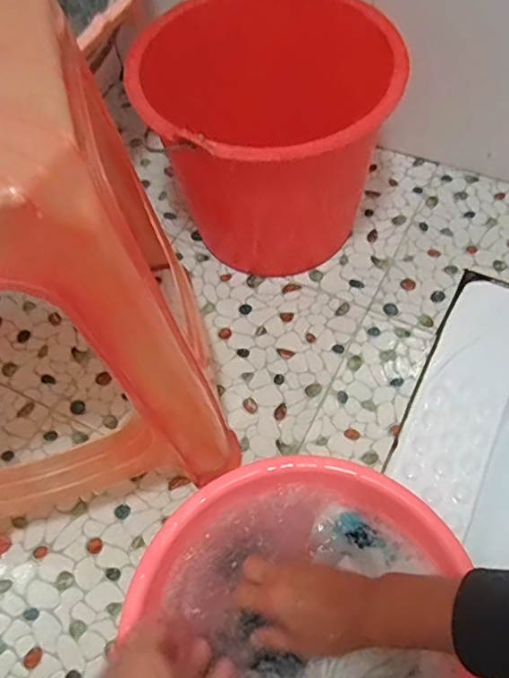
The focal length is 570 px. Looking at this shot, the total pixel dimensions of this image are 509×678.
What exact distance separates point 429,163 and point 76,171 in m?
0.695

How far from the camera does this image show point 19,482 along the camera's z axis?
0.511m

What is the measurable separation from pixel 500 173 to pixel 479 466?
0.464m

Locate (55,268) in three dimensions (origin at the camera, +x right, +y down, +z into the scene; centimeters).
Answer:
(-11.8, -4.2, 34.4)

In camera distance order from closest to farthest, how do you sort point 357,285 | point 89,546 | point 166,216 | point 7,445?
point 89,546 → point 7,445 → point 357,285 → point 166,216

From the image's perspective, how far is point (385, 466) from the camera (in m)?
0.657

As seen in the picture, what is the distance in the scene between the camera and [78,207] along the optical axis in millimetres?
326

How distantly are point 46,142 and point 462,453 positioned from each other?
1.802 feet

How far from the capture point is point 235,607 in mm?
517

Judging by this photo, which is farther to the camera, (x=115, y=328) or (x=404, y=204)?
(x=404, y=204)

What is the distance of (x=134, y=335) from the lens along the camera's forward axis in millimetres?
419

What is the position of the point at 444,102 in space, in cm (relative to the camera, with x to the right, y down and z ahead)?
(27.3, -34.0, 82.0)

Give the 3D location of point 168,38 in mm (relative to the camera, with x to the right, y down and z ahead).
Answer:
(-109, -381, 737)

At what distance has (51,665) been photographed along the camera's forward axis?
573mm

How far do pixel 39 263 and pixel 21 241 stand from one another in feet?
0.059

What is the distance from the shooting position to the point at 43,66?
1.126 feet

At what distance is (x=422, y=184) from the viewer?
867 mm

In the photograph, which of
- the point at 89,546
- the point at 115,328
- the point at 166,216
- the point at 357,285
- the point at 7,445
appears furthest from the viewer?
the point at 166,216

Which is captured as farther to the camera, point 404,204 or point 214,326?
point 404,204

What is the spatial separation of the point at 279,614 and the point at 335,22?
648 mm

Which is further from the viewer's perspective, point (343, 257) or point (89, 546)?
point (343, 257)

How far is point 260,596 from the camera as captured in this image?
48.6cm
